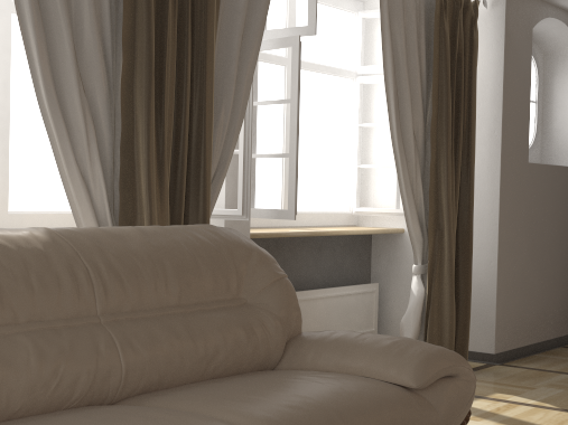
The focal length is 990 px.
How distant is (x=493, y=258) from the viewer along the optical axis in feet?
19.9

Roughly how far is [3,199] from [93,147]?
911 mm

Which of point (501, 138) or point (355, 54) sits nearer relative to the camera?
point (501, 138)

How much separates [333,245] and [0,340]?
3.99 meters

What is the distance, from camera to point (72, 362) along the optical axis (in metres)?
2.47

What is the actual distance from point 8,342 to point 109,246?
0.53 meters

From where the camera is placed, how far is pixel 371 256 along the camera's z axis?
6.59 m

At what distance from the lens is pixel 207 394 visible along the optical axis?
8.57 feet

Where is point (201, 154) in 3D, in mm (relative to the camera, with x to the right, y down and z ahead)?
(-332, -231, 3976)

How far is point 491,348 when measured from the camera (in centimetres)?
608

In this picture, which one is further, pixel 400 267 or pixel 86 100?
pixel 400 267

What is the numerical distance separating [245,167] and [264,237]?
0.72 meters

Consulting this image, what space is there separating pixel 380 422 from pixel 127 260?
2.75 ft

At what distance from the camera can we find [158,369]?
8.89 feet

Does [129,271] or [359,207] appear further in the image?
[359,207]

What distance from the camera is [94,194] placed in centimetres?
367

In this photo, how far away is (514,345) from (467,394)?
3388 mm

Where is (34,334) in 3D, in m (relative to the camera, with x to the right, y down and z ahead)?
(-0.62, 0.30, 2.44)

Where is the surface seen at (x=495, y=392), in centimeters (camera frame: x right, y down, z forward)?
(110, 94, 518)

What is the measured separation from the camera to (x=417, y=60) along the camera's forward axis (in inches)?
217

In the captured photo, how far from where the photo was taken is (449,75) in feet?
18.4

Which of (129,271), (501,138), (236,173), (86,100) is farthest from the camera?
(501,138)

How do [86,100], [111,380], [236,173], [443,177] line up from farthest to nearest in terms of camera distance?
[443,177] → [236,173] → [86,100] → [111,380]
